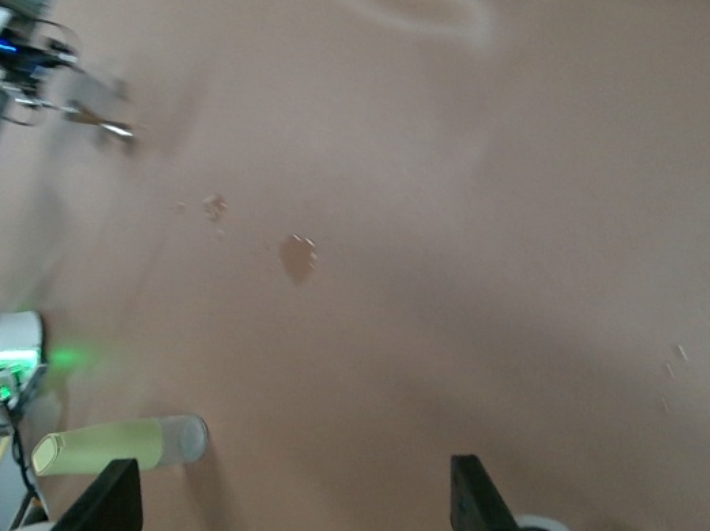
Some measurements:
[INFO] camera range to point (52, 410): 1.076 meters
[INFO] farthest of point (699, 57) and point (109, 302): point (109, 302)
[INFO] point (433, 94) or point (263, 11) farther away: point (263, 11)
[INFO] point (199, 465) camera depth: 0.800 meters
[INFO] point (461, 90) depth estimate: 0.648 meters
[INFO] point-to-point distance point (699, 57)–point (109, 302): 0.996 meters
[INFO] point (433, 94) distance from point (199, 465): 0.640 meters
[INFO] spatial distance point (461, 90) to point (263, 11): 0.439 meters
